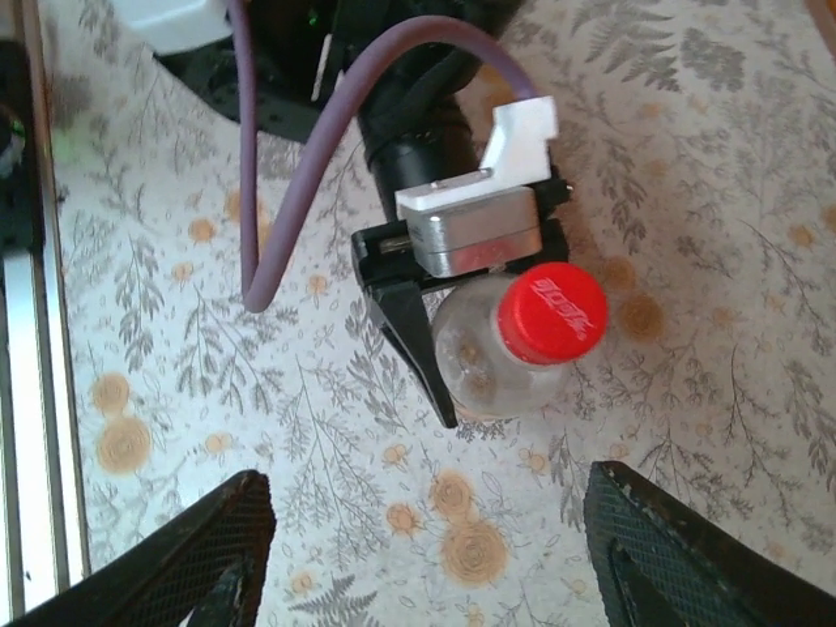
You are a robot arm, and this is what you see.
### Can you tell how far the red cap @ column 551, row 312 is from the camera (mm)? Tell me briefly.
The camera is separated from the red cap @ column 551, row 312 by 143 millimeters.

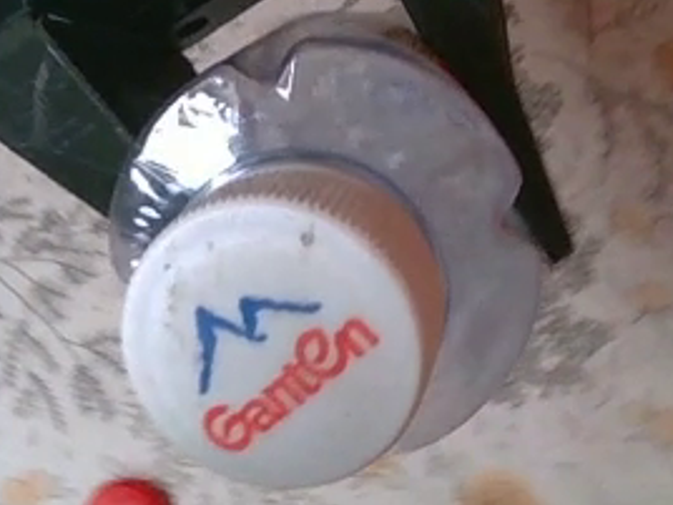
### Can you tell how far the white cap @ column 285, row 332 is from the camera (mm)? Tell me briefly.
The camera is separated from the white cap @ column 285, row 332 by 94 millimeters.

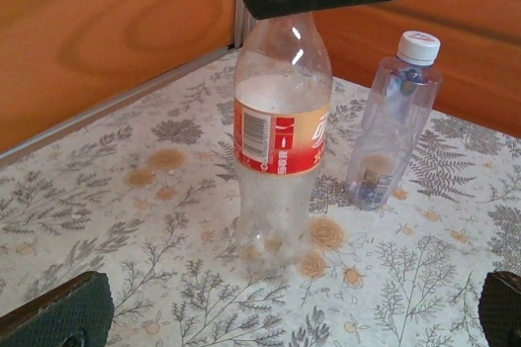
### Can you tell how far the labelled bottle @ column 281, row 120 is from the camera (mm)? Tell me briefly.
The camera is separated from the labelled bottle @ column 281, row 120 by 237 millimeters.

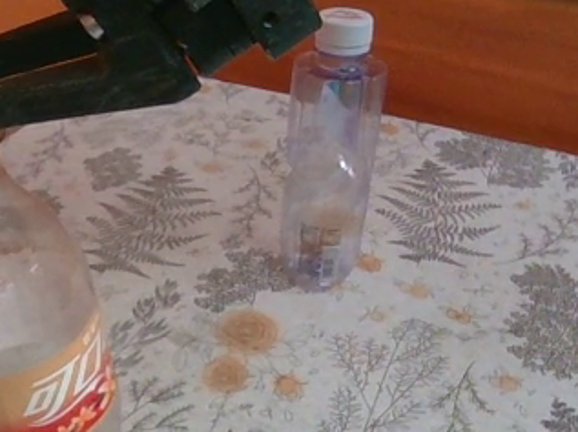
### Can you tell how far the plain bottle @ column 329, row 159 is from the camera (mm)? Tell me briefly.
The camera is separated from the plain bottle @ column 329, row 159 by 437 millimeters.

